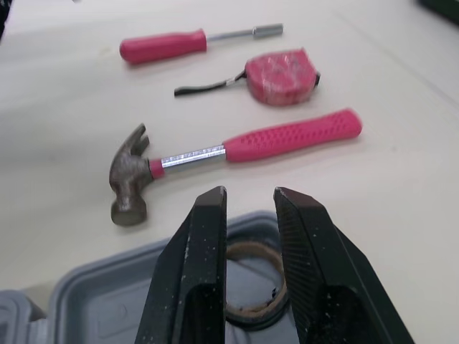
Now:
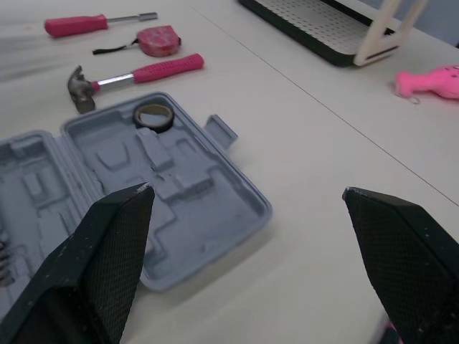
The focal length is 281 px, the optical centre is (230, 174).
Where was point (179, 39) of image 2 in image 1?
[317, 76]
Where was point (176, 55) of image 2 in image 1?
[307, 106]
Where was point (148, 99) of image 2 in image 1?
[245, 226]
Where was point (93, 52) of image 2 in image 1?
[175, 93]
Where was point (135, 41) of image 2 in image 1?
[243, 76]
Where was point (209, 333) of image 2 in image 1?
out of view
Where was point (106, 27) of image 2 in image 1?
[205, 49]
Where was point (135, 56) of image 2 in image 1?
[237, 101]
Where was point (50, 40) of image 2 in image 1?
[126, 68]
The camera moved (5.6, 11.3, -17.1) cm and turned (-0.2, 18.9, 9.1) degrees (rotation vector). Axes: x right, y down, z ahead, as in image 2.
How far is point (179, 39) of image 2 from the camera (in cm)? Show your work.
Same point in image 1: (317, 76)
Lens distortion: small
With the camera's turn undone = (317, 76) rotated by (0.2, -18.9, -9.1) degrees = (206, 74)
Parallax in y = 74 − 39 = 35 px
Pixels from centre = 74 − 174 = -100 px
Depth = (focal length × move down − pixels from centre × move ahead) / parallax = (281 × 11.3 − (-100) × (-17.1)) / 35 = (3175.3 − 1710) / 35 = 1465.3 / 35 = 41.9 cm
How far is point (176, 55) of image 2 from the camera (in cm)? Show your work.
Same point in image 1: (307, 106)
Lens distortion: small
With the camera's turn undone = (307, 106) rotated by (0.2, -18.9, -9.1) degrees = (201, 103)
Parallax in y = 103 − 55 = 48 px
Pixels from centre = 103 − 174 = -71 px
Depth = (focal length × move down − pixels from centre × move ahead) / parallax = (281 × 11.3 − (-71) × (-17.1)) / 48 = (3175.3 − 1214.1) / 48 = 1961.2 / 48 = 40.9 cm
